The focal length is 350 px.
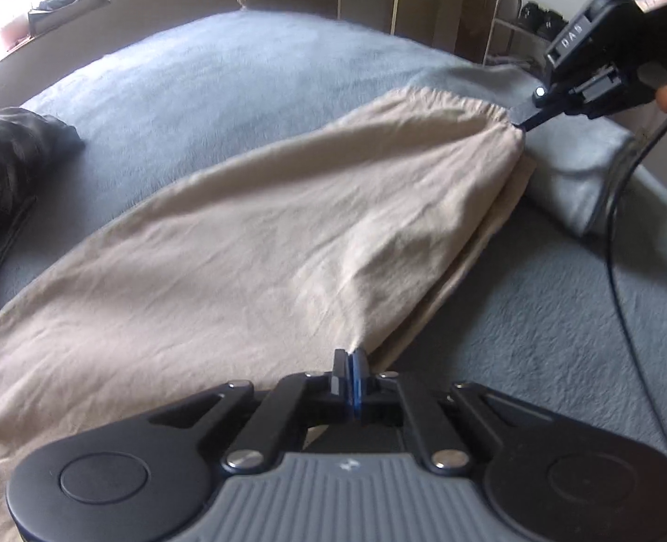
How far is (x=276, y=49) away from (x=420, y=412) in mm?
517

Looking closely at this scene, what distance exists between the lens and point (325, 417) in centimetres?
9.2

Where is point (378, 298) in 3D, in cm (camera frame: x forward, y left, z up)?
(15.5, -2.0, -1.2)

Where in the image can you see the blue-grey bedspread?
[215, 79]

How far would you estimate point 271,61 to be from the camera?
1.296 feet

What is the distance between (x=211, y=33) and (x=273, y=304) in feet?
2.064

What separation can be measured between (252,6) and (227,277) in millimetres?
881

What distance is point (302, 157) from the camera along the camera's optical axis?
0.221 metres

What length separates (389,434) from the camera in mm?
135

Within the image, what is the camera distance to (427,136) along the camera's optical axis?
23.8cm

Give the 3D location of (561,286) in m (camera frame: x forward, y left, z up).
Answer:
(0.195, -0.150, -0.010)

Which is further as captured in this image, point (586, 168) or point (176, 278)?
point (586, 168)

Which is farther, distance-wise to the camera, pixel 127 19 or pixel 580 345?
pixel 127 19

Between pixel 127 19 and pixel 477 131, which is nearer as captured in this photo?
pixel 477 131

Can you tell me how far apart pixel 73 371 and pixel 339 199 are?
17.9cm

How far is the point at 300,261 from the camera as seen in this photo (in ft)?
0.583

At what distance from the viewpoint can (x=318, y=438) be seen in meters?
0.132

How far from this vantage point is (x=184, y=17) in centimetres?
106.2
